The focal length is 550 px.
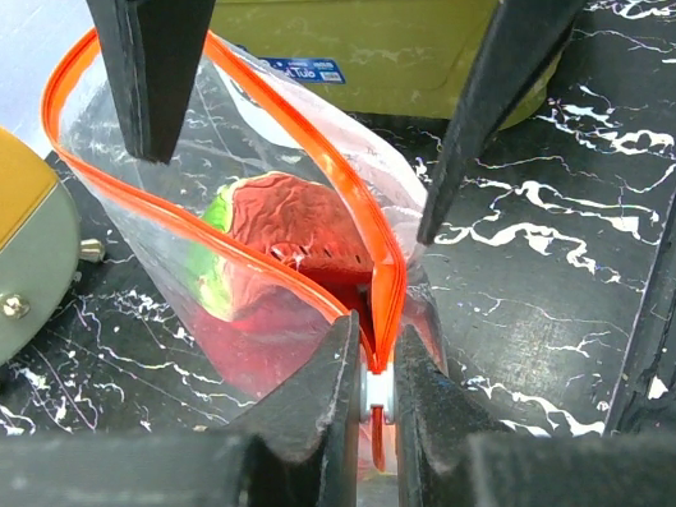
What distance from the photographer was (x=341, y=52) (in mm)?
436

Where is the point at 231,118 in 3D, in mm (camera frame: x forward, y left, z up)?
(241, 44, 58)

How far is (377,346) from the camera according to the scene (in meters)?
0.146

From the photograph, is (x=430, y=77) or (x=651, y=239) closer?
(x=651, y=239)

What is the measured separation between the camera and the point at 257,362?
0.223 m

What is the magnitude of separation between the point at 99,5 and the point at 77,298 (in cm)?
48.0

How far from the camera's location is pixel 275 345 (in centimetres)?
20.7

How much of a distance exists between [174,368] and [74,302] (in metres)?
0.159

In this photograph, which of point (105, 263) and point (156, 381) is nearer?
point (156, 381)

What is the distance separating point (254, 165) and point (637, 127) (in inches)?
12.86

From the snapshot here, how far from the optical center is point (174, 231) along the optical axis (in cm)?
19.2

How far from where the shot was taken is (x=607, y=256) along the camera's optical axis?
0.372 meters

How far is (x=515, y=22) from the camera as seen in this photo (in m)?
0.109

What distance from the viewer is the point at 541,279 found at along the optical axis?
1.256 ft

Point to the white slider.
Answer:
[376,395]

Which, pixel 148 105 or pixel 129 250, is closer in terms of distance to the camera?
pixel 148 105

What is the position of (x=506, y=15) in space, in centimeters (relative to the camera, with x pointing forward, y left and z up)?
(10.9, -3.4, 4.8)

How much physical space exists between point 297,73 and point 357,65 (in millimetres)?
66
